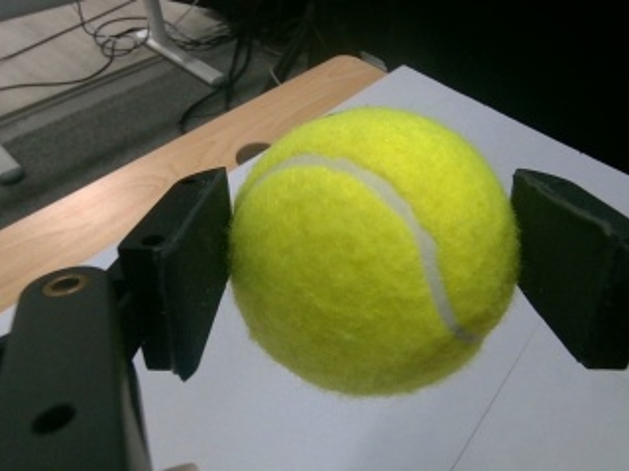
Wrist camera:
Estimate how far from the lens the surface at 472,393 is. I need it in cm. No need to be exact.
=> 29 cm
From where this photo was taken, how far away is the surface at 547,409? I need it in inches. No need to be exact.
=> 11 in
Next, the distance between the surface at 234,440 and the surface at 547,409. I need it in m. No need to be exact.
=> 0.21 m
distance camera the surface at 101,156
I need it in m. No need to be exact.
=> 1.45 m
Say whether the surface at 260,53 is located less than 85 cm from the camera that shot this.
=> Nope
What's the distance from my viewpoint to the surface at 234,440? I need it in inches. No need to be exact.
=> 10 in
